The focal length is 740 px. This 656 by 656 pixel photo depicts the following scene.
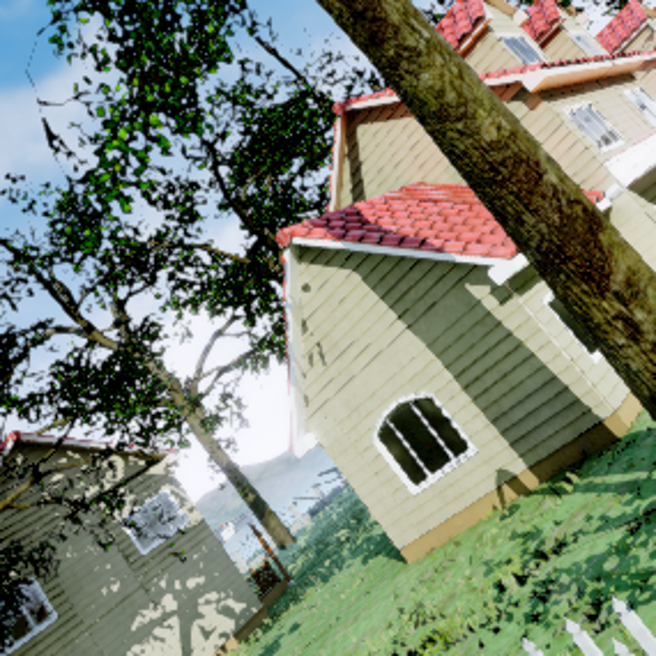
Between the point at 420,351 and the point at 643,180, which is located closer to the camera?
the point at 420,351

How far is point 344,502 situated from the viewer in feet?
160

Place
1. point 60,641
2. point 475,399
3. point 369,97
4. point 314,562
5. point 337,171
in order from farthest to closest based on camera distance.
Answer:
point 314,562 → point 60,641 → point 337,171 → point 369,97 → point 475,399

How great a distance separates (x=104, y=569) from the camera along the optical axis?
24.6 metres

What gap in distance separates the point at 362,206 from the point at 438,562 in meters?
7.34

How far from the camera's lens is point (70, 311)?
49.2m

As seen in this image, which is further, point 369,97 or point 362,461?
point 369,97

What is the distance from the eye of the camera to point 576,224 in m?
7.97

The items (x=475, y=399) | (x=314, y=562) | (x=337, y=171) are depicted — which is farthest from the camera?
(x=314, y=562)

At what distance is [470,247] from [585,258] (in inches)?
170

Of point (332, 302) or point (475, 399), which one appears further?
point (332, 302)

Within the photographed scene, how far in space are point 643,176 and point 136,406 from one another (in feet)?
90.3

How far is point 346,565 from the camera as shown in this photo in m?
23.5

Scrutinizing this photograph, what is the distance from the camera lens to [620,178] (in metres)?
15.3

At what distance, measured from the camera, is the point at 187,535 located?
26560 millimetres

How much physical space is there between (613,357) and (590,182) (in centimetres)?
855

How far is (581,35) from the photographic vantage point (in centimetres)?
2084

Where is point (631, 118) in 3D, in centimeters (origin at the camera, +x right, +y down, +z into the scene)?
(817, -565, 1860)

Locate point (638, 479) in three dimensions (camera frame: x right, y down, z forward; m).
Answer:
(3.95, 1.86, 9.39)

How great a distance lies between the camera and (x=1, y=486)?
952 inches

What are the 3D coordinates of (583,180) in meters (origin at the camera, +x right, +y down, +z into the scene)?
(5.72, -3.32, 15.72)

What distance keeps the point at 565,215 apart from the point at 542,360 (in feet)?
15.6

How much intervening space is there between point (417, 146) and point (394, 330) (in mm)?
6119
